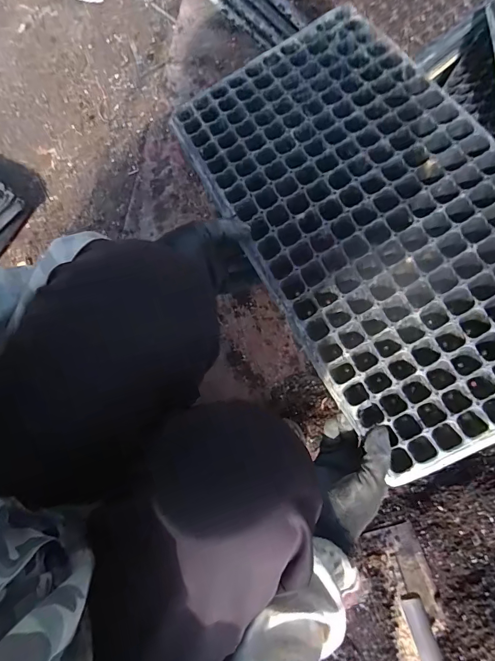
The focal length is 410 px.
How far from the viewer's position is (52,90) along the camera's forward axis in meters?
0.869

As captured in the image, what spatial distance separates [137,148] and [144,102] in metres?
0.110

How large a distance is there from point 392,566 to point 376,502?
28.6 centimetres

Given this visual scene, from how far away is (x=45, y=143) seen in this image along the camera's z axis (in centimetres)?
83.0

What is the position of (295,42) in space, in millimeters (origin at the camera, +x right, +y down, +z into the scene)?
(66, -363, 540)

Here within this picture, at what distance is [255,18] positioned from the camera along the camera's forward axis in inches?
30.70

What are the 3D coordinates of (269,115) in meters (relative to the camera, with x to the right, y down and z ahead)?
(0.031, -0.256, 0.508)

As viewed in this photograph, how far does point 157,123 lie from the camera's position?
0.802 m

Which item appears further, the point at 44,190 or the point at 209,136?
the point at 44,190

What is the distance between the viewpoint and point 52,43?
904 millimetres

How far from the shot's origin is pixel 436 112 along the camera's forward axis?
445mm

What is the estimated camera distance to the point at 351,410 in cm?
40.6

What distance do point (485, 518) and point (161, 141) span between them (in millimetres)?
830

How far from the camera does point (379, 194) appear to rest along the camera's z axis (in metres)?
0.432

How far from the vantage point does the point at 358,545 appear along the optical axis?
58.1cm

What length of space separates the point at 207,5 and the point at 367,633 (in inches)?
45.33

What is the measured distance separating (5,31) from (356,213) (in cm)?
93.3

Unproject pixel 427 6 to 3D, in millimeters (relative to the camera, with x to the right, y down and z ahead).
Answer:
(294, -511, 669)

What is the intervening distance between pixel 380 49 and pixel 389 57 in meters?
0.018

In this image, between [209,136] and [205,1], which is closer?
[209,136]
